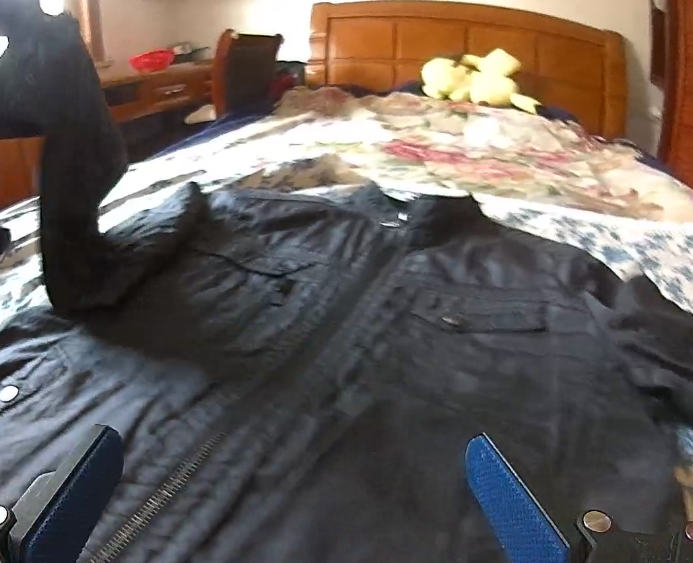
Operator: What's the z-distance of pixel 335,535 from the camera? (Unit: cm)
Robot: 15
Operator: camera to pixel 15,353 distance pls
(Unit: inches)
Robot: 10
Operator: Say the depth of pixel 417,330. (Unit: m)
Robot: 0.32
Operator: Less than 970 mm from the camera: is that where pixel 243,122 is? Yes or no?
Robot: no
